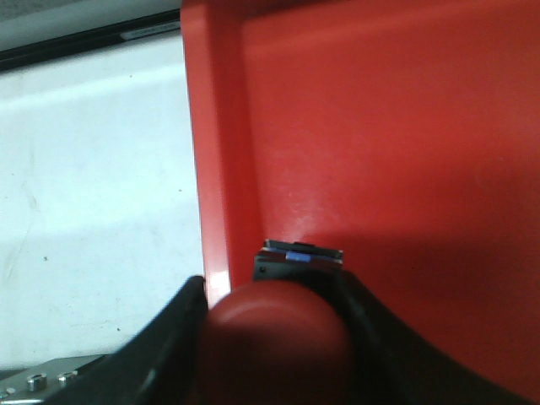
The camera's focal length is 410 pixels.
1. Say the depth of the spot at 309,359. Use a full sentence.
From where the picture was taken, the spot at 309,359 is about 87 millimeters away.
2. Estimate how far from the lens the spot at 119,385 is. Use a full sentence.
The distance between the camera and the spot at 119,385 comes out to 66 millimeters.
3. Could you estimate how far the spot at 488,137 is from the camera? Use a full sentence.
In this image, the depth of the spot at 488,137 is roughly 199 millimeters.
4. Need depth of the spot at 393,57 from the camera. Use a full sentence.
Judging by eye, the spot at 393,57 is 214 millimeters from the camera.
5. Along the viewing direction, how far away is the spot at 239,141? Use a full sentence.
The distance from the camera to the spot at 239,141 is 213 millimeters.
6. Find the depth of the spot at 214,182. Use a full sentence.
The depth of the spot at 214,182 is 194 millimeters.
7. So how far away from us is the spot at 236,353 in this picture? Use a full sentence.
Measured from the camera, the spot at 236,353 is 88 millimeters away.
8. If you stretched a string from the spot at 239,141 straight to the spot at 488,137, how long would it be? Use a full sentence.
Measured point to point, the spot at 239,141 and the spot at 488,137 are 121 millimeters apart.
